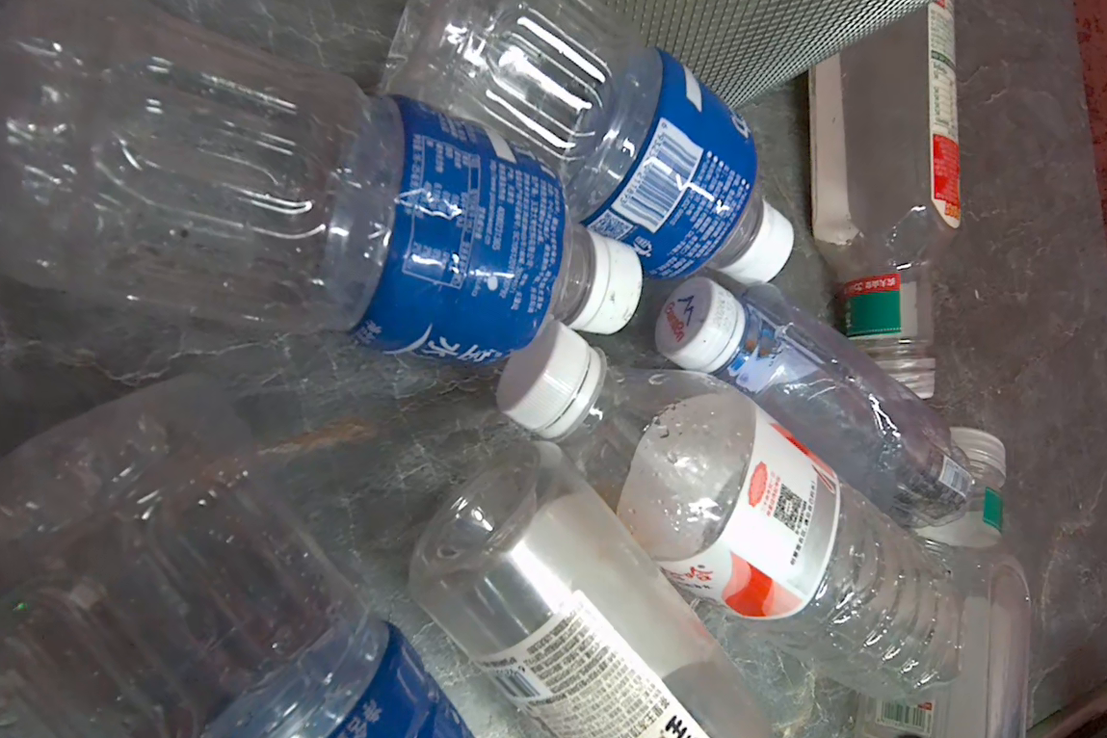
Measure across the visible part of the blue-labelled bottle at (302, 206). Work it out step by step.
Actual span: about 5.8 cm
Edges: (257, 330), (349, 81)
Span in the image = sqrt((349 - 257)^2 + (330 - 81)^2) = 265 px
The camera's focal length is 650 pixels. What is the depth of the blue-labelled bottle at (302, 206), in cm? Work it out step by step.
Depth = focal length * actual span / span in the image = 650 * 5.8 / 265 = 14.2 cm
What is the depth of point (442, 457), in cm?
21.7
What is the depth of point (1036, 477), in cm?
46.9
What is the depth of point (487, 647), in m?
0.175
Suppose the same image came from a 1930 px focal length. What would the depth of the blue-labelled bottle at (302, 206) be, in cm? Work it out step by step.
Depth = focal length * actual span / span in the image = 1930 * 5.8 / 265 = 42.2 cm
